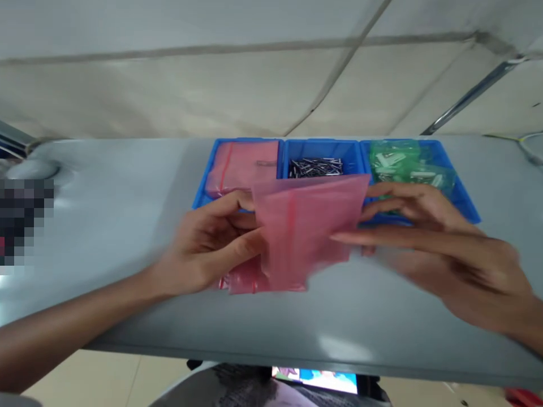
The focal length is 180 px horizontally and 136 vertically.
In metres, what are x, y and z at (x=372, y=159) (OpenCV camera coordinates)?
(0.125, -0.073, 0.228)

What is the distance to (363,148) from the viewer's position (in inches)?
9.20

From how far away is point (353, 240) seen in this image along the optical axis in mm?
128

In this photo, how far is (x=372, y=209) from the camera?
16.7 cm

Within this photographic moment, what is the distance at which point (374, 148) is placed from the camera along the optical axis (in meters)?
0.233

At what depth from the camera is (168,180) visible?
0.899 feet

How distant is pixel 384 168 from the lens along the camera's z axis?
22.5 cm

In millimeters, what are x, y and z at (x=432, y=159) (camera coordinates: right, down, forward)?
(204, -75, 236)

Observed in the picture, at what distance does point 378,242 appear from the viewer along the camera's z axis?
0.397 ft

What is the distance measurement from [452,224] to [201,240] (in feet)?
0.598

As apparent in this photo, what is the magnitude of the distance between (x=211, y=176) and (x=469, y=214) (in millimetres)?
280

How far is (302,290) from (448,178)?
0.761ft

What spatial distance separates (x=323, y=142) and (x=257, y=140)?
0.090 meters

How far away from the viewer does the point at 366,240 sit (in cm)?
12.4

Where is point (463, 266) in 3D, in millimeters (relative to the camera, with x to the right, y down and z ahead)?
(125, 55, 123)

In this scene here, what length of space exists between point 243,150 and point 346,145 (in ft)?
0.464

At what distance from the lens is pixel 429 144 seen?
24.1 cm
